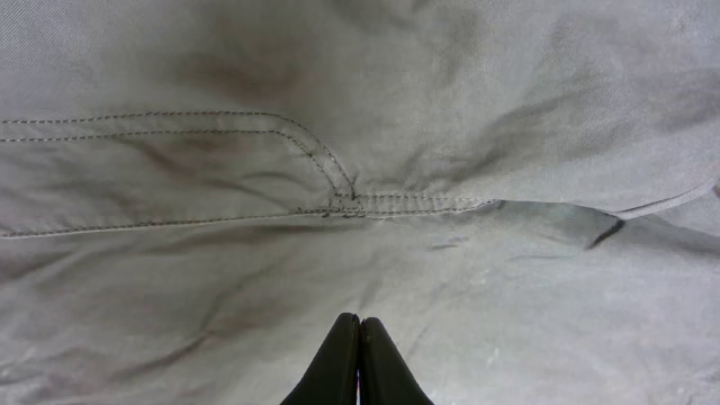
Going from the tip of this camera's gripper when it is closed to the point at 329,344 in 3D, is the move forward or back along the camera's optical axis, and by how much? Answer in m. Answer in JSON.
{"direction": "back", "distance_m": 0.021}

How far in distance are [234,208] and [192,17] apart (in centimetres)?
7.6

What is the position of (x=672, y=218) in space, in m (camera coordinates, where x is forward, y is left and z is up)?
(0.180, -0.155, -0.008)

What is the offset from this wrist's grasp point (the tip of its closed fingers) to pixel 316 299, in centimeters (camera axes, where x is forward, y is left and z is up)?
(8.4, 2.1, -1.3)

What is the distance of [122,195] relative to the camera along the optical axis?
0.502 feet

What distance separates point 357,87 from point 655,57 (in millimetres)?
123

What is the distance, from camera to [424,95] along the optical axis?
5.74 inches

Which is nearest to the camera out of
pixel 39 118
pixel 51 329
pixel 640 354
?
pixel 39 118

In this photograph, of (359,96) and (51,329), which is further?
(51,329)

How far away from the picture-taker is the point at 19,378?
18.1 cm

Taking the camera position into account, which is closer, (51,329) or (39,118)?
(39,118)

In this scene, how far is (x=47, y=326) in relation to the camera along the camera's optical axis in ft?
0.56

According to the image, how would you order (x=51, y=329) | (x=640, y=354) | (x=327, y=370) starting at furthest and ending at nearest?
(x=640, y=354) > (x=51, y=329) > (x=327, y=370)

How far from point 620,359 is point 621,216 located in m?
0.10

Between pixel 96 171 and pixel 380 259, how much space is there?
0.13 m

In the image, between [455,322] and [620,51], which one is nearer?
[620,51]

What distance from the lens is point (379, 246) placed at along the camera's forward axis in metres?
0.17

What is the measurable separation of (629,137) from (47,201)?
0.25m

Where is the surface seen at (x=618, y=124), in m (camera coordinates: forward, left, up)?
(0.157, -0.111, 0.034)

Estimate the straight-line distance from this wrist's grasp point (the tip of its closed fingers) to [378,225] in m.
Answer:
0.07

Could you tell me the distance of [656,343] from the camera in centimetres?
21.1

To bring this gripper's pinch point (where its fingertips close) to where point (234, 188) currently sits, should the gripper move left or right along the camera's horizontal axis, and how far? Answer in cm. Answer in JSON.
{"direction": "left", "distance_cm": 5.3}

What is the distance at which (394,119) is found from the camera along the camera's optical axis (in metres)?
0.15

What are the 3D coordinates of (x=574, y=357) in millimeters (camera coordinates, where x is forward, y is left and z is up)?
(209, -123, -89)

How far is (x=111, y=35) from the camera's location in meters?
0.13

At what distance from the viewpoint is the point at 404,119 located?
0.489 feet

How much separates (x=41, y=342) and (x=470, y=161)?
0.22 meters
